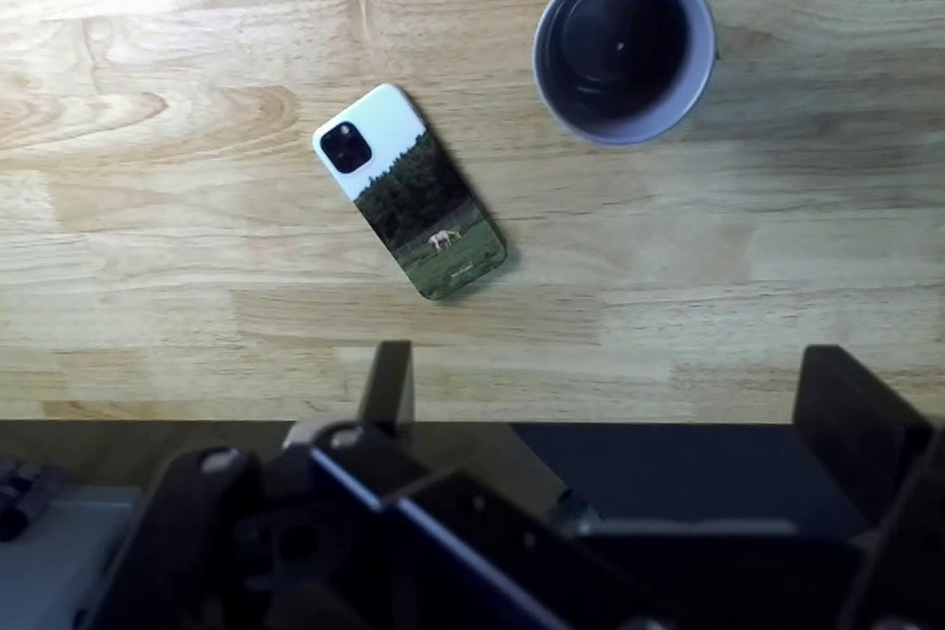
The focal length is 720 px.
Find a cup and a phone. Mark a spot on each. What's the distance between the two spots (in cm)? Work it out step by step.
Cup: at (625, 31), depth ≈ 44.0 cm
Phone: at (381, 154), depth ≈ 49.0 cm
Difference across the image ≈ 16.9 cm
Depth difference = 49.0 - 44.0 = 5.0 cm
Distance = √(difference across the image² + depth difference²) = √(16.9² + 5.0²) = 17.6 cm
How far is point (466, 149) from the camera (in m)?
0.49
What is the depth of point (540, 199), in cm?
50.1
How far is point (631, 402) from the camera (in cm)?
56.1
